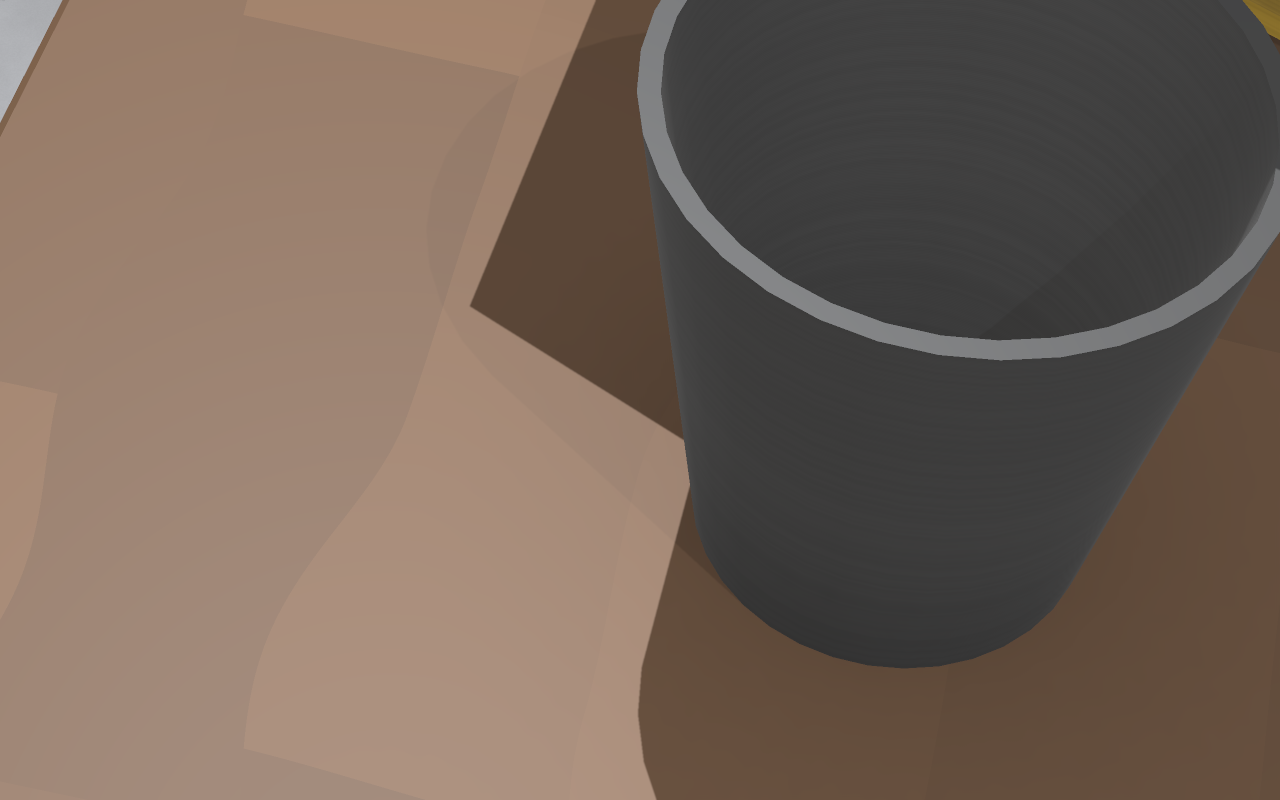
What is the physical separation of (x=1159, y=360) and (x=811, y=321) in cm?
4.4

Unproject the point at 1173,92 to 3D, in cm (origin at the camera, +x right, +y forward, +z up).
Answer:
(7.2, 40.6, 4.1)

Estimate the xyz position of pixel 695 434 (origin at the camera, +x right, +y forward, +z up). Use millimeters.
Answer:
(8, 412, -5)

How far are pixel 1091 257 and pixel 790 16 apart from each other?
5.8 centimetres

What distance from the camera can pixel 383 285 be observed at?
0.468 meters

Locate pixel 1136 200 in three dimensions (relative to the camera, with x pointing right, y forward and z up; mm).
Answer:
(69, 419, 28)

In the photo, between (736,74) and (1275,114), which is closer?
(1275,114)

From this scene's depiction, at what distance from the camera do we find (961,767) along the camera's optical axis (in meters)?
0.420

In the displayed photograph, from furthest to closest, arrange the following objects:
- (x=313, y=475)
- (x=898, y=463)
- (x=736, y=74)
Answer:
(x=313, y=475) > (x=736, y=74) > (x=898, y=463)

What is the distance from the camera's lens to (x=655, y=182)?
14.73 inches

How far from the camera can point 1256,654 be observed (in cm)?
43.4

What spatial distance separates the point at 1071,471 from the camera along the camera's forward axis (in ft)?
1.262

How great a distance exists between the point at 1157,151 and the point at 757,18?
0.058 meters

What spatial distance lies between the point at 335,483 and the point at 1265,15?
7.06 inches

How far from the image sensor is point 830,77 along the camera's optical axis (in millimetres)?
422

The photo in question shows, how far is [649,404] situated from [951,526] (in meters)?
0.077

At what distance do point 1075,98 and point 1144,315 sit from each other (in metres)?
0.068

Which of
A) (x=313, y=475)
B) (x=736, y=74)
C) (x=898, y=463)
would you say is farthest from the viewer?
(x=313, y=475)

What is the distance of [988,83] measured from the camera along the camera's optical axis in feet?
1.392

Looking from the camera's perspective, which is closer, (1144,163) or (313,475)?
(1144,163)

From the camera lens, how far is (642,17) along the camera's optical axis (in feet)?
1.662

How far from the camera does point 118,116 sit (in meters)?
0.486
